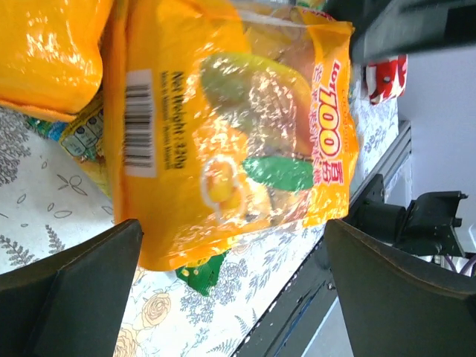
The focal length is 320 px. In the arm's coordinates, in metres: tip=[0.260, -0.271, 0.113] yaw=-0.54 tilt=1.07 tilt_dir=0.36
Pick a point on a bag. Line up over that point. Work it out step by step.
Bag: at (231, 143)
Spot straight below the gripper: (222, 219)
Error right in the image: about 0.004 m
Error up in the image: about 0.036 m
Image right, in the arm's axes = (cos(yaw), sin(yaw)) = (cos(-0.54), sin(-0.54)) = (0.858, -0.514)
Image up, in the arm's axes = (-sin(yaw), cos(yaw)) = (0.514, 0.858)
Move = error right * image right + error up * image up = 0.004 * (0.858, -0.514) + 0.036 * (0.514, 0.858) = (0.022, 0.029) m
Target = tip + move = (0.260, -0.271) + (0.022, 0.029) = (0.282, -0.242) m
Distance to move = sqrt(0.022^2 + 0.029^2) = 0.036 m
Lined up before the move (within 0.02 m)? 0.036 >= 0.02, so no
